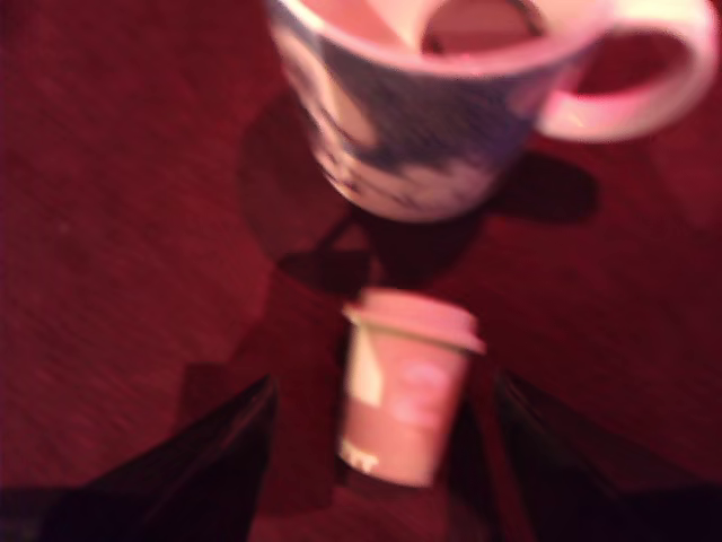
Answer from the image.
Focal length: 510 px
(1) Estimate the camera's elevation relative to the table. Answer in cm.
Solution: The camera is at 15.5cm.
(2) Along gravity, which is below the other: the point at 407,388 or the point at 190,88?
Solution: It's the point at 190,88.
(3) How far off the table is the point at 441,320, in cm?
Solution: It's 2.8cm up.
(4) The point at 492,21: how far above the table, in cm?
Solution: Its height is 4.5cm.
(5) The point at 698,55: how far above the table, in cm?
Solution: It's 5.9cm up.
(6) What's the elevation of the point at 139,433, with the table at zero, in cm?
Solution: It's 0.0cm up.
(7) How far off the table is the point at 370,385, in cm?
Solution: It's 2.5cm up.
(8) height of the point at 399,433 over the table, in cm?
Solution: It's 2.5cm up.
